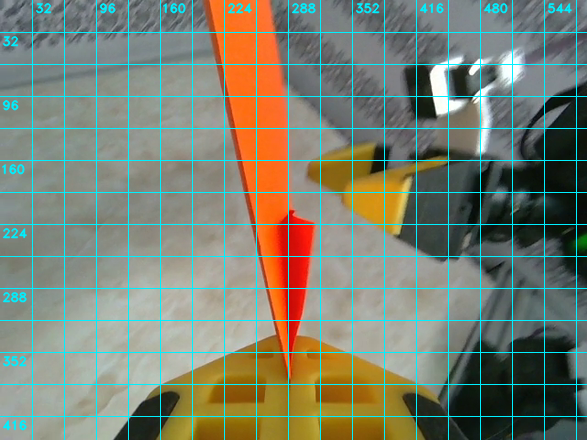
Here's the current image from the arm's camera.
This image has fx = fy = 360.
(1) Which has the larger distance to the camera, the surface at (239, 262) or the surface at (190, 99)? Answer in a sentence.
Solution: It's the surface at (190, 99).
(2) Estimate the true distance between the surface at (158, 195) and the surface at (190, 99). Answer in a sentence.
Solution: I'd say 0.23 meters.
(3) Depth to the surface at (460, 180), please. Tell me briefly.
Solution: Roughly 0.20 meters from the viewpoint.
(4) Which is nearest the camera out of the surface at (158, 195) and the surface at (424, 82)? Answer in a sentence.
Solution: The surface at (424, 82) sits closer.
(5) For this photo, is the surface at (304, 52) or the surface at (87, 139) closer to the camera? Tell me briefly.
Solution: Closer: the surface at (87, 139)
